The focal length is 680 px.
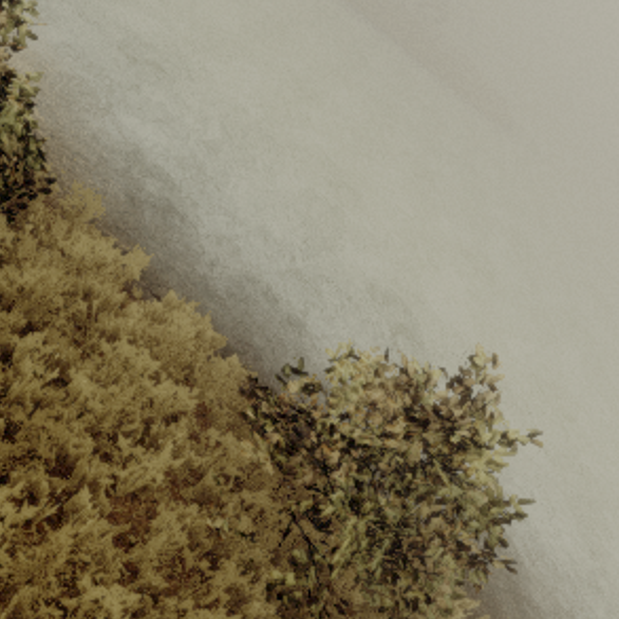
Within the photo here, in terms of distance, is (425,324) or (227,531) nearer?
(227,531)

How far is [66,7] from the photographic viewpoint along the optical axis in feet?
42.5

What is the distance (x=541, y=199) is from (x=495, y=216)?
41.3 ft

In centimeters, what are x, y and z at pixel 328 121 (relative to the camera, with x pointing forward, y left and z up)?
(2045, -47, 539)

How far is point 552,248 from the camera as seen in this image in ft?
101

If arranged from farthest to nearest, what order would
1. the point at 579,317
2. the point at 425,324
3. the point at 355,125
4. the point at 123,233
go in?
the point at 579,317 > the point at 355,125 > the point at 425,324 > the point at 123,233

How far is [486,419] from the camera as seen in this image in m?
5.74

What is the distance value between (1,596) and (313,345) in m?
6.17

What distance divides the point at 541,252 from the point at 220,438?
24779mm

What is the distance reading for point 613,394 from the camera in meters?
20.8

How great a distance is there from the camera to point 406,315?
13556mm

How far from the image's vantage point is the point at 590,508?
42.2 ft

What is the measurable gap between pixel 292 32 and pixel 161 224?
61.1 ft

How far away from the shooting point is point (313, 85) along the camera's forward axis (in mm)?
22327

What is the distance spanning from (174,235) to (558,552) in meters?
7.60

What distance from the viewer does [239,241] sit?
35.5 ft

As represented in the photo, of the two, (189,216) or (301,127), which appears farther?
(301,127)

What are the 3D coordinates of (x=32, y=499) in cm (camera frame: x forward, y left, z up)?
(505, 218, -150)

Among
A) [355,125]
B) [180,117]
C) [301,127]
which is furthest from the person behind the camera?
[355,125]

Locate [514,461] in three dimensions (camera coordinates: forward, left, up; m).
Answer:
(11.93, -3.56, -2.71)

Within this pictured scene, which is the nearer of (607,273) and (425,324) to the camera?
(425,324)

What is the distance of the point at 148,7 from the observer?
16.5 m
